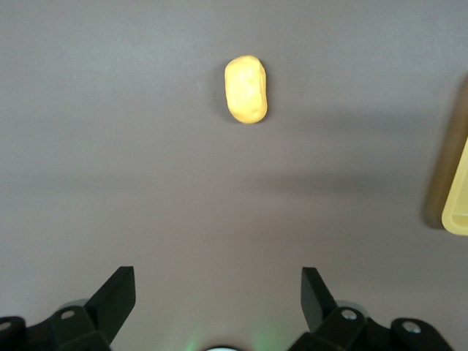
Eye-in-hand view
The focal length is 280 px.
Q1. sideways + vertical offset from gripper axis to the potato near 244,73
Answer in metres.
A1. The gripper should go 0.021 m right and 0.181 m up.

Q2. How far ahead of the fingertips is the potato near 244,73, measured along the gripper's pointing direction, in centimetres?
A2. Roughly 22.2 cm ahead of the tips.

